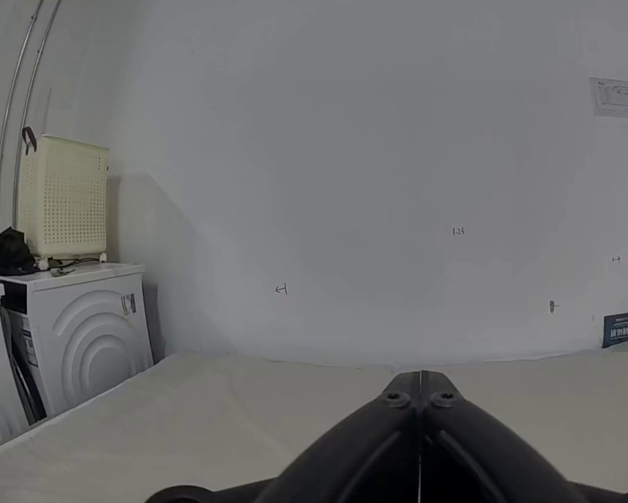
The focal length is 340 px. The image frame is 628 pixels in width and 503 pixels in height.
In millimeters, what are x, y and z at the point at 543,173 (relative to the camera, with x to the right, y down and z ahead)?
(777, -268, 964)

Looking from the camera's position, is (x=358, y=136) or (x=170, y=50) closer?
(x=358, y=136)

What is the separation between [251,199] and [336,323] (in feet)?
1.832

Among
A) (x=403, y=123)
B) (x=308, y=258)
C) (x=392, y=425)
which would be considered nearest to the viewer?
(x=392, y=425)

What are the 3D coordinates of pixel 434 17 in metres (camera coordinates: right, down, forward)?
(0.408, -0.904, 1.045)

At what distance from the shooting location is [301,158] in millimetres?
1233

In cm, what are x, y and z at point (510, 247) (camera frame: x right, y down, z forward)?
(65.5, -0.5, 101.7)

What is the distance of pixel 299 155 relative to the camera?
1234 mm

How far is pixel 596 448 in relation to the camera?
43.8cm

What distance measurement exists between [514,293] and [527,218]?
10.54 inches

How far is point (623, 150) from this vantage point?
0.848 metres

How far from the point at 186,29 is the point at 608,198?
2.000 meters

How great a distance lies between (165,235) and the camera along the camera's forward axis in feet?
4.764

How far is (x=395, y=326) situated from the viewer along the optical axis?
115.3 centimetres

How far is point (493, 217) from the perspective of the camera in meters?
1.030

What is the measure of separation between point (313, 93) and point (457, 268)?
833 millimetres

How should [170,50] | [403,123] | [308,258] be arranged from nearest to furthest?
[403,123]
[308,258]
[170,50]

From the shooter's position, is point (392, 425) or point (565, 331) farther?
point (565, 331)

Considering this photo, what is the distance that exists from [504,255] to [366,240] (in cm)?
48.2

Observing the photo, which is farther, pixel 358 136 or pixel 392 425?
pixel 358 136

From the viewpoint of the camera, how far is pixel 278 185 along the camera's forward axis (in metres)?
1.266

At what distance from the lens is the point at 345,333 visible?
121.0cm

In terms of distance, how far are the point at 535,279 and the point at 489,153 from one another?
0.475 metres
